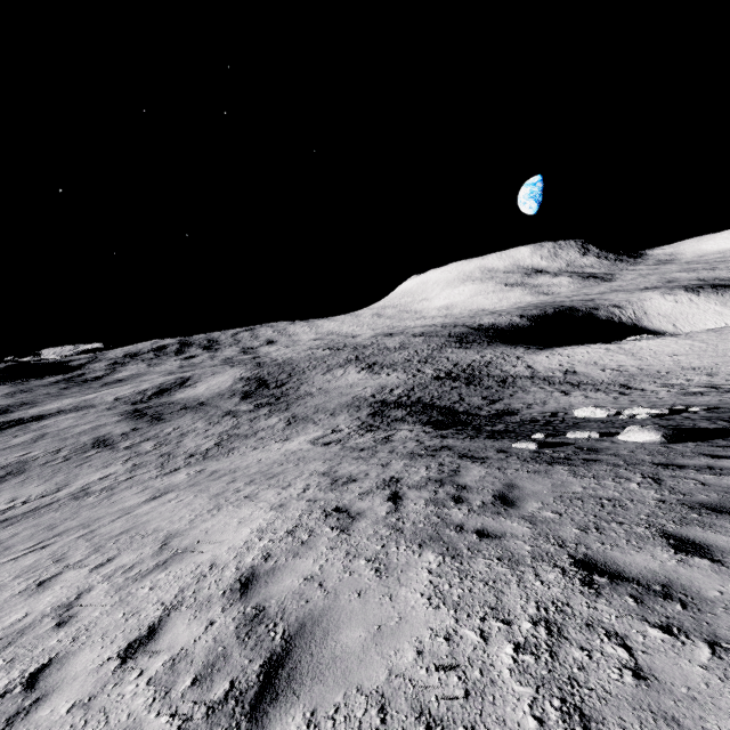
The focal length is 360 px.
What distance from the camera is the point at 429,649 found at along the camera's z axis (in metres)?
2.97

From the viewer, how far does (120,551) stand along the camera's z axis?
7.64 metres

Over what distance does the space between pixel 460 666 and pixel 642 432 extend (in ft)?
26.9

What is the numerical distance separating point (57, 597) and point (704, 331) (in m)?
55.6

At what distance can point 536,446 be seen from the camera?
9.43m

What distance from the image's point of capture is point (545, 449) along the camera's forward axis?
922cm

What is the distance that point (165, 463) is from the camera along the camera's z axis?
22.6 meters

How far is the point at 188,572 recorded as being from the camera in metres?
5.52

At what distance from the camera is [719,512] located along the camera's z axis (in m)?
4.30

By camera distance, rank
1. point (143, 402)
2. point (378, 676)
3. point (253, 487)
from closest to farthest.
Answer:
1. point (378, 676)
2. point (253, 487)
3. point (143, 402)

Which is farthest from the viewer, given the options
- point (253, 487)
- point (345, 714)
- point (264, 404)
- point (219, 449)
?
point (264, 404)

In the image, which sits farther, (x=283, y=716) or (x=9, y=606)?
(x=9, y=606)

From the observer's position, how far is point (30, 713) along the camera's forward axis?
3.30 metres

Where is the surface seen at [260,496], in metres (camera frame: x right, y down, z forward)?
(-2.66, 3.36, 9.31)

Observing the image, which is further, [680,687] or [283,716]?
[283,716]

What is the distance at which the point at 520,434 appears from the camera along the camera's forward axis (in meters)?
13.2

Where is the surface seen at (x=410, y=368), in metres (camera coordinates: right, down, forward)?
(6.77, 0.60, 54.81)

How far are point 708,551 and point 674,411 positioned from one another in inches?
588

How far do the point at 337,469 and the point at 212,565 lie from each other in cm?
564

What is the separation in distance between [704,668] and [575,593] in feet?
3.13

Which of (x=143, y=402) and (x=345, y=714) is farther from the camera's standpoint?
(x=143, y=402)

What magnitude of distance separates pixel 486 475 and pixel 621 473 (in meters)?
2.25

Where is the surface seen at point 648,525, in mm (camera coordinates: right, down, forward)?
(3303, 1868, 4254)
